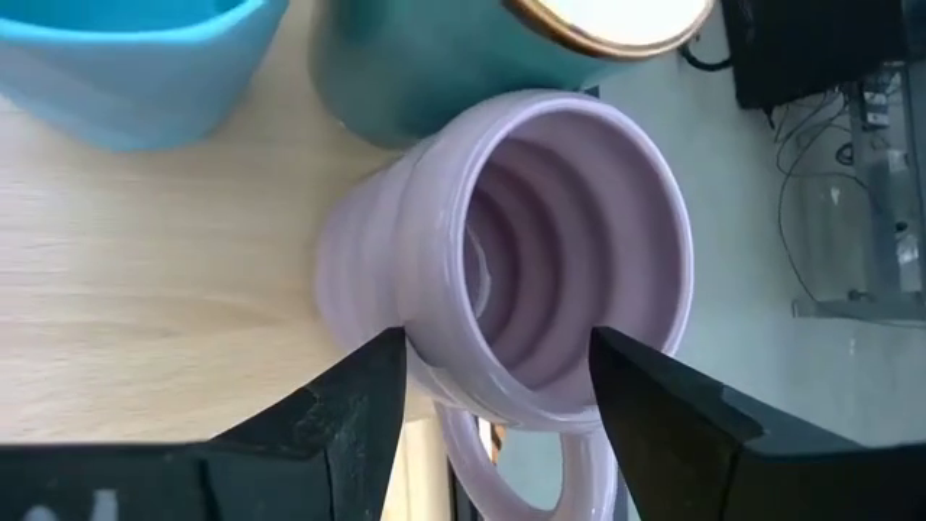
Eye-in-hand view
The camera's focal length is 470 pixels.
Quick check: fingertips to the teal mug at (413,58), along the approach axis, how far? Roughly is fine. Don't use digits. forty-three millimetres
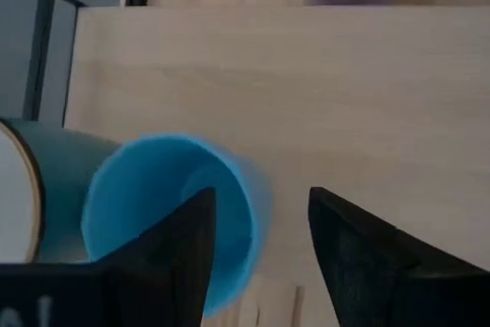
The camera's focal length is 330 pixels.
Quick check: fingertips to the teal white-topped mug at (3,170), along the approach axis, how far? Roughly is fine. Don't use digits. thirty-three millimetres
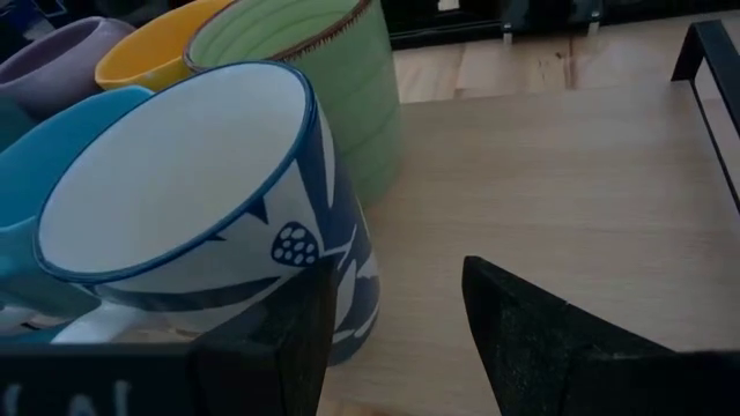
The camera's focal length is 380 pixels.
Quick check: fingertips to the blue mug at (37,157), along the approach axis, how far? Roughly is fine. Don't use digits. seventy-one millimetres
